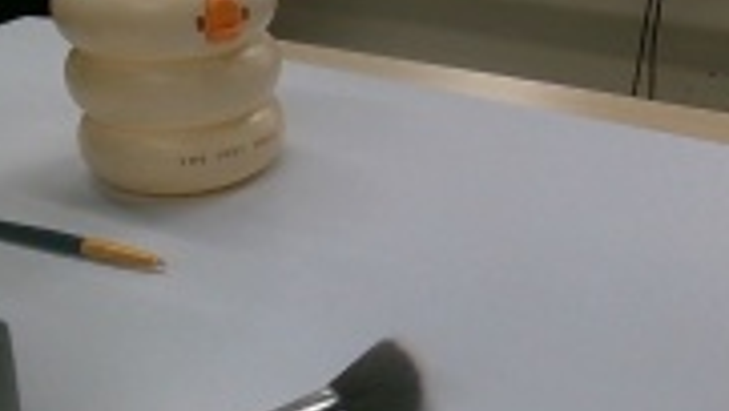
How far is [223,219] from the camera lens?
396 millimetres

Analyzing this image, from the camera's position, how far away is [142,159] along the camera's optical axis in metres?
0.405

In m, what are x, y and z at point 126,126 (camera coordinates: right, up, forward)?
(-0.107, 0.035, 0.401)

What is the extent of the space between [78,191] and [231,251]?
0.349 feet

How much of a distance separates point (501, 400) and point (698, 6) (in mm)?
1373

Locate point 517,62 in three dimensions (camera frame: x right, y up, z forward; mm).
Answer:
(288, 265, 1680)

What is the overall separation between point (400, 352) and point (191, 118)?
177 millimetres

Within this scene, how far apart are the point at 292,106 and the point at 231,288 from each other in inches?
7.96

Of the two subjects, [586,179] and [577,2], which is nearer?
[586,179]

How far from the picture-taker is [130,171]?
410 mm

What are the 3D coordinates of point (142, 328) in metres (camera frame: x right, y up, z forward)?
(-0.082, -0.046, 0.320)

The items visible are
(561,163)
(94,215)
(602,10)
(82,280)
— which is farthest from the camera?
(602,10)

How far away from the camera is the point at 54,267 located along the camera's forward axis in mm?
361

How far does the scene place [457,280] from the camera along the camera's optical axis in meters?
0.344

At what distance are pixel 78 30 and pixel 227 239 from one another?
11.2 cm

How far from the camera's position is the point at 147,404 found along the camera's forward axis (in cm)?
27.9

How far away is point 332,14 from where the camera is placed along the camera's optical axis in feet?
6.046

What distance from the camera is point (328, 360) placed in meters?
0.297

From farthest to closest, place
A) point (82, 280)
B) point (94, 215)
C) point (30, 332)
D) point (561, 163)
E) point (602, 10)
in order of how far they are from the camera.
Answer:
point (602, 10)
point (561, 163)
point (94, 215)
point (82, 280)
point (30, 332)

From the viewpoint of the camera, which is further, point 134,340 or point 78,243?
point 78,243

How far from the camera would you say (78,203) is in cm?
41.8

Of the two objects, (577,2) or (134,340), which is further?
(577,2)

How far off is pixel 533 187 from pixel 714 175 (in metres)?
0.088
